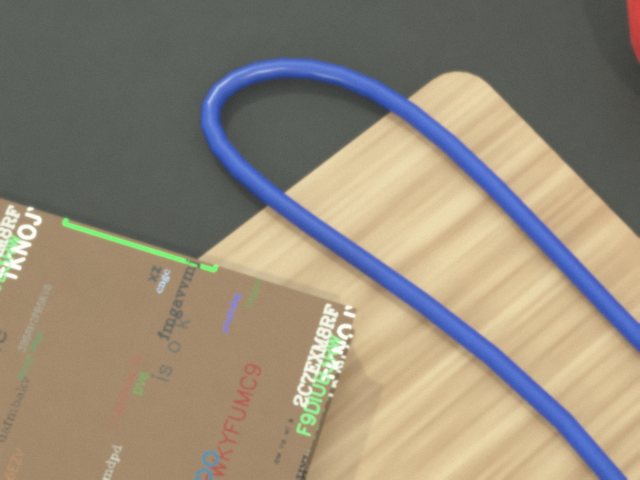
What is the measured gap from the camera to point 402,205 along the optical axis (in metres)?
0.393

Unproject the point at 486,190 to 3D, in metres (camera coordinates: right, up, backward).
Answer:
(0.045, 0.014, -0.391)

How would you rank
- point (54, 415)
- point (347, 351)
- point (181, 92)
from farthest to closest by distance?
point (181, 92) → point (347, 351) → point (54, 415)

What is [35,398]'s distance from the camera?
0.353m

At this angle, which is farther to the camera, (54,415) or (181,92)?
(181,92)

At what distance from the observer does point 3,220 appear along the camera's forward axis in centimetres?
37.0

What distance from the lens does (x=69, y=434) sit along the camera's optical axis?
13.78 inches

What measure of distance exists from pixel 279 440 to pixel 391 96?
0.106 m

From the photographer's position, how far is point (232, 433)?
0.351 metres

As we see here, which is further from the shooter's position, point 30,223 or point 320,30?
point 320,30

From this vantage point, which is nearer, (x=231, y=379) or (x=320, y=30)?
(x=231, y=379)

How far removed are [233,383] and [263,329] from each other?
0.016 m

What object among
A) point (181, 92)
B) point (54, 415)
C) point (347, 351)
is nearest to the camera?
point (54, 415)

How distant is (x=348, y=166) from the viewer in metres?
0.397

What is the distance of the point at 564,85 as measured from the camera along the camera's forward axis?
0.407 metres

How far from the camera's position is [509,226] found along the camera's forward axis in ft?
1.282

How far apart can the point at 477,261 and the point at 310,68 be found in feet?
0.236

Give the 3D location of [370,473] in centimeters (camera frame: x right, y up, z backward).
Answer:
(1.3, -6.0, -36.6)

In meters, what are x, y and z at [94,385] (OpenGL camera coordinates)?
(-0.056, -0.036, -0.355)

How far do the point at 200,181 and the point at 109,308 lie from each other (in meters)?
0.052

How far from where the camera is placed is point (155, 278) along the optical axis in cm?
36.5

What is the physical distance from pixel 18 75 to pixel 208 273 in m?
0.090

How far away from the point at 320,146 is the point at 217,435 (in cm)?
9.3
